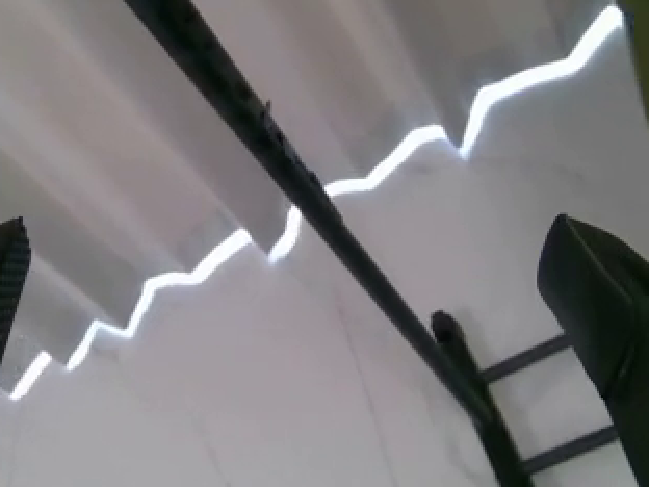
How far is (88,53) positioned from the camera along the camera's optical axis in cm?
106.1

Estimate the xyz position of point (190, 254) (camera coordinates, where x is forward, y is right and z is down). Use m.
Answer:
(1.392, -0.284, 0.024)

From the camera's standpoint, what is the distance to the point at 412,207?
1256 millimetres

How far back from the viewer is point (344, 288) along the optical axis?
121.1 cm

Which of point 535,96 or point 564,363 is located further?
point 535,96

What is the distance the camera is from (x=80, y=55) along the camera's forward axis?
1.06m

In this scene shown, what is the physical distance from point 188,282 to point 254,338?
0.849 ft

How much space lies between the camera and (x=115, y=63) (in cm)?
108.2

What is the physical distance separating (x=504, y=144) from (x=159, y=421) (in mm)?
798

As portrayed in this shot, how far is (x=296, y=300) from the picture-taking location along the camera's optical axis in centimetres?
124.4

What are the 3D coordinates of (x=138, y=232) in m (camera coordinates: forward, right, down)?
(1.322, -0.376, -0.023)

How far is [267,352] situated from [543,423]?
0.48 m

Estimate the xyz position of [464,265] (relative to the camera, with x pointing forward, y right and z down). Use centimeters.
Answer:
(112.5, 21.9, 3.6)

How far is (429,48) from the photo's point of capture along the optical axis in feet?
4.01

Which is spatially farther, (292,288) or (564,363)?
(292,288)

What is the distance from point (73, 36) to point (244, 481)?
76.4cm

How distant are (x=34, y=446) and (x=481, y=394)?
928mm

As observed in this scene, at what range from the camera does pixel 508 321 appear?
40.53 inches

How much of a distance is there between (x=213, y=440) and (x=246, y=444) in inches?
2.85

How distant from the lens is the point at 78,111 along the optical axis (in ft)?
3.69

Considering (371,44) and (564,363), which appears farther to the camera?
(371,44)
